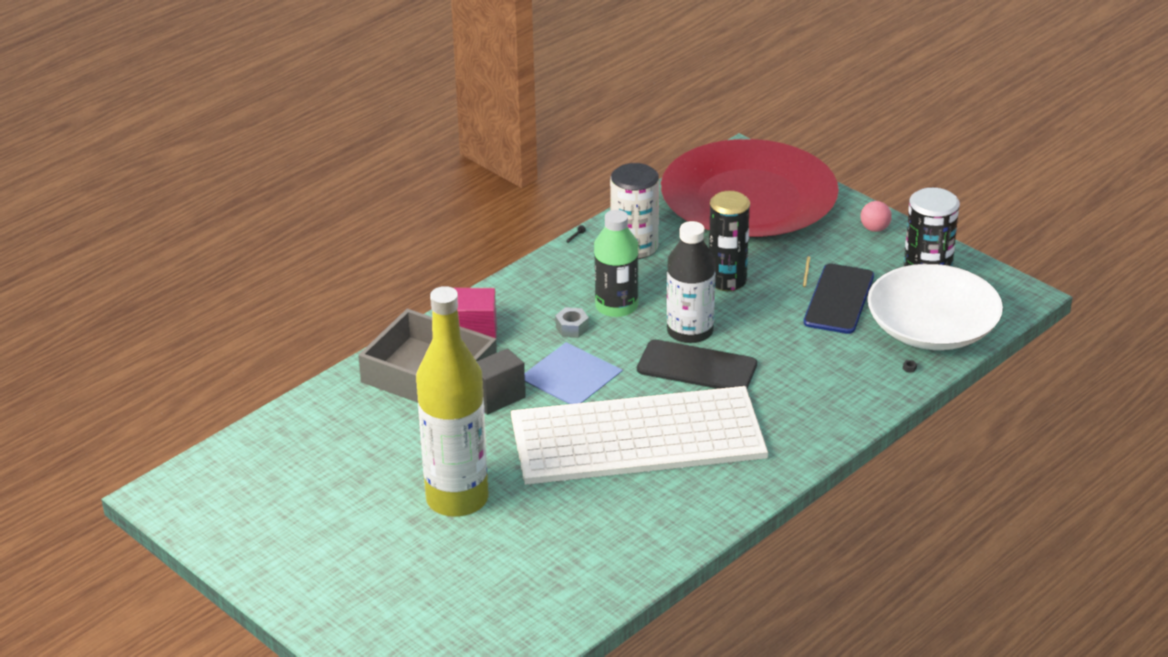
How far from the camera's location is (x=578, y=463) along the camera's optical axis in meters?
2.62

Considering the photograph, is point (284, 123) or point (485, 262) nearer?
point (485, 262)

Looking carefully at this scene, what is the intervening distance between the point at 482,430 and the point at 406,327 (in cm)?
35.3

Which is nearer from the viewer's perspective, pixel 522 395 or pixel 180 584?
pixel 522 395

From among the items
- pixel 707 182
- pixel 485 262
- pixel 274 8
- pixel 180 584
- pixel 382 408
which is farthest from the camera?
pixel 274 8

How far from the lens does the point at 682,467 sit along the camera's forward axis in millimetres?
2640

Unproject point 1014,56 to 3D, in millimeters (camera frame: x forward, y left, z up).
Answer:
(4895, -977, 619)

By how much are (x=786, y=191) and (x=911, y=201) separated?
0.28m

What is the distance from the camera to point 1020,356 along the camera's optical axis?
4.01 metres

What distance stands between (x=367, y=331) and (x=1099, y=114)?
5.606ft

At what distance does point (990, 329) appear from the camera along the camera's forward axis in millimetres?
2793

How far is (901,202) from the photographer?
14.525 ft

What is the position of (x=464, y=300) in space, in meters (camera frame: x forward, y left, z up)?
(2.815, 0.156, 0.036)

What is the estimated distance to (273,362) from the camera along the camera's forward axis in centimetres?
402.7

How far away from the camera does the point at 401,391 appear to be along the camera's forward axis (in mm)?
2752

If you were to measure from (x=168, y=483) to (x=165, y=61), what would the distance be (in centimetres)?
247.5

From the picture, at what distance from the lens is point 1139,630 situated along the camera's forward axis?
344.0 cm
